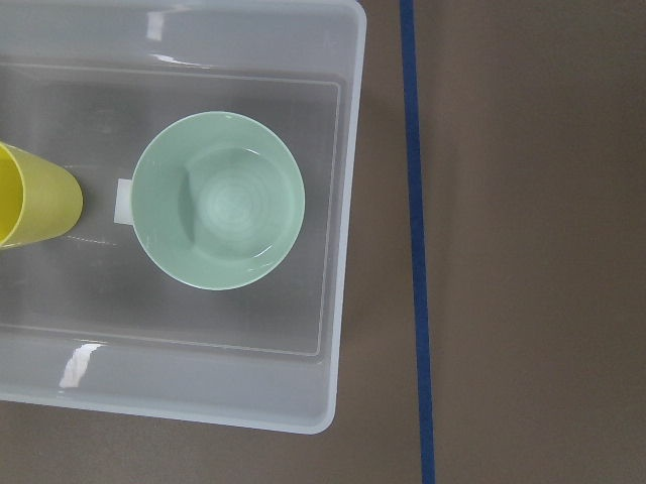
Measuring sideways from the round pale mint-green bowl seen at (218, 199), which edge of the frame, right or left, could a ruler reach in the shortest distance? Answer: left
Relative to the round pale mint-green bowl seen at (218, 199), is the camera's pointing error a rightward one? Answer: yes
